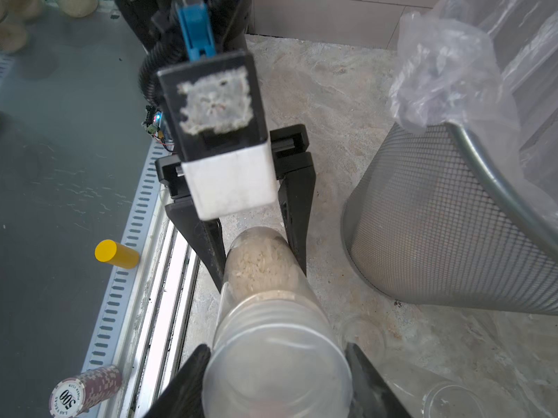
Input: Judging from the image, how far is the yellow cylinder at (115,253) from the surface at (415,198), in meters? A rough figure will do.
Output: 0.37 m
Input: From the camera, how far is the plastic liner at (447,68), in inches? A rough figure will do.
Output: 6 in
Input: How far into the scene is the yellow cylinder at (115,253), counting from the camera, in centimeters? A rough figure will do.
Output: 32 cm
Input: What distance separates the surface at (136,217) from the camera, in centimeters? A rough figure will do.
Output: 40 cm
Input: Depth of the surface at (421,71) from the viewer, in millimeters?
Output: 148 mm
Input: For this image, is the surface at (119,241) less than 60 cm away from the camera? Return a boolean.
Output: true
